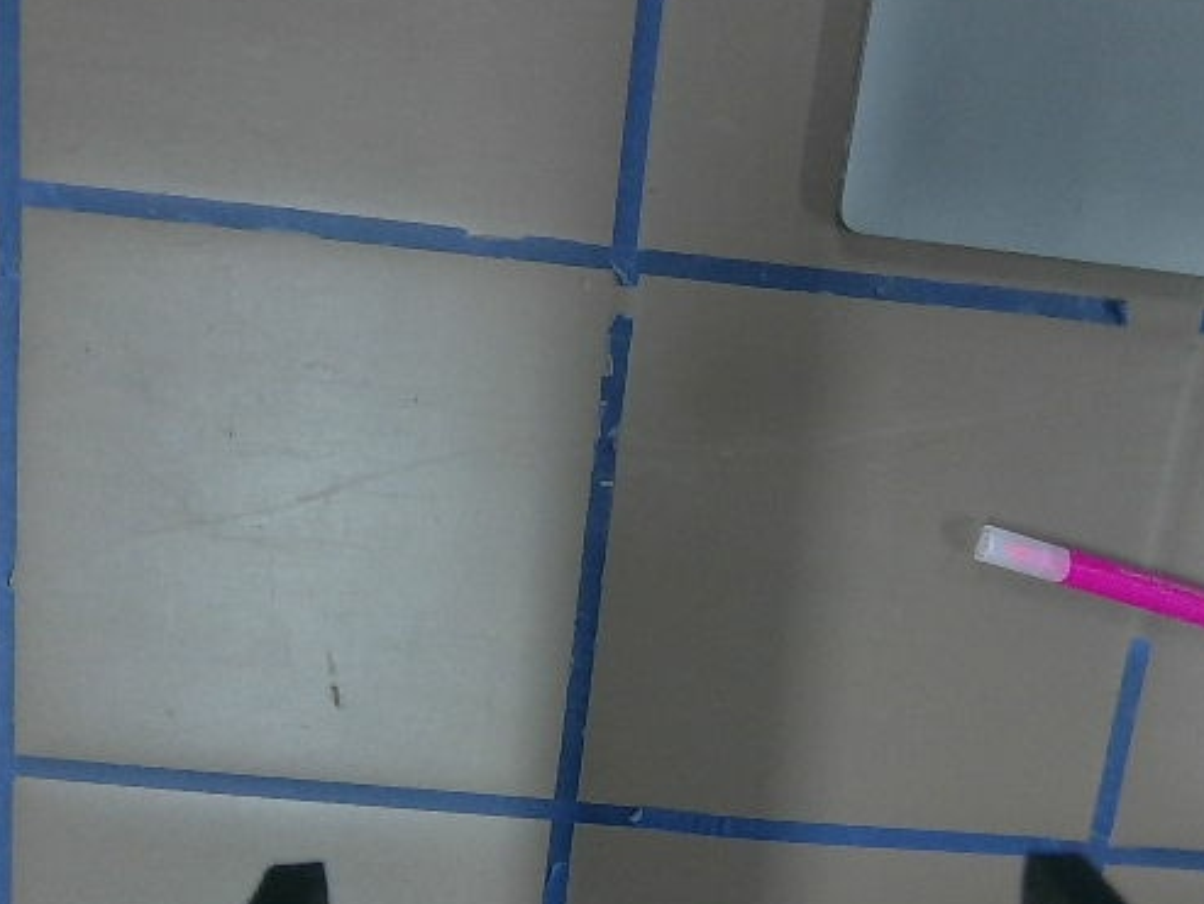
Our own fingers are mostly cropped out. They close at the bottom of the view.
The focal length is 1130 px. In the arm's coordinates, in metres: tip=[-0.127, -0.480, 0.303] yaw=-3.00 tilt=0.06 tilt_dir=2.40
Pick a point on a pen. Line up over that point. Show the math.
Pen: at (1124, 585)
Going straight down, the gripper lands at: (585, 493)
Gap right in the picture ≈ 0.225 m
Gap up in the picture ≈ -0.044 m
Picture right, in the arm's axes = (cos(yaw), sin(yaw)) = (cos(-3.00), sin(-3.00)) = (-0.990, -0.141)
Picture up, in the arm's axes = (-sin(yaw), cos(yaw)) = (0.141, -0.990)
Move = gap right × picture right + gap up × picture up = 0.225 × (-0.990, -0.141) + (-0.044) × (0.141, -0.990) = (-0.229, 0.012) m
Target = tip + move = (-0.127, -0.480) + (-0.229, 0.012) = (-0.356, -0.468) m
Length of the move = √((-0.229)² + 0.012²) = 0.229 m
Lined up before the move (within 0.02 m)? 0.229 ≥ 0.02, so no
